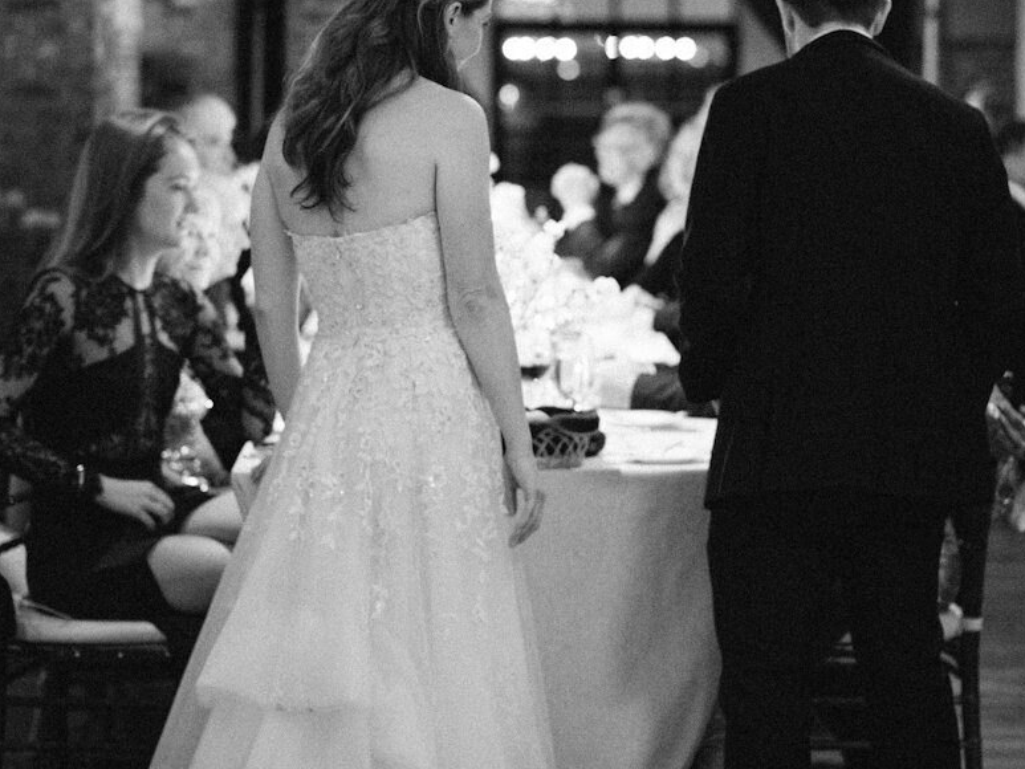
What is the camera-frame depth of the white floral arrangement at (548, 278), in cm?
480.9
